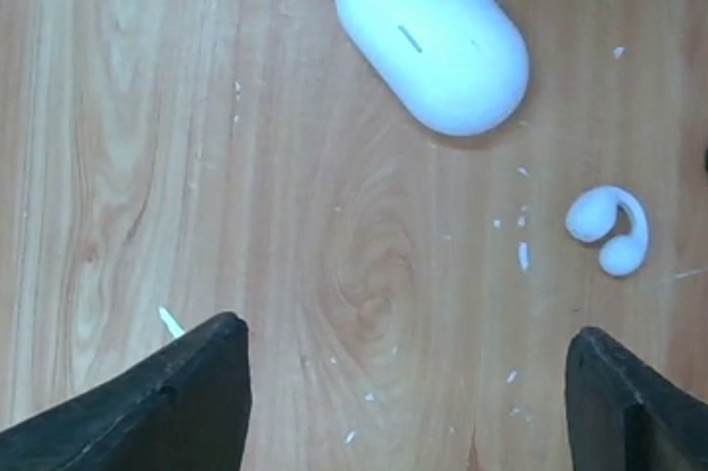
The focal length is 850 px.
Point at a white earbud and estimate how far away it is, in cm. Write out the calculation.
Pixel: (590, 219)
Opposite edges: (583, 193), (642, 259)
Apparent size = sqrt((642 - 583)^2 + (259 - 193)^2) = 89 px
Actual size: about 2.7 cm
Depth = focal length * actual size / apparent size = 850 * 2.7 / 89 = 25.8 cm
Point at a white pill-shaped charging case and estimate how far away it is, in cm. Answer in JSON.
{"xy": [432, 32], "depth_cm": 24.2}
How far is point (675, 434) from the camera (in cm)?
9.2
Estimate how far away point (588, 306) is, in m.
0.266
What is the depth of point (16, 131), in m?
0.268
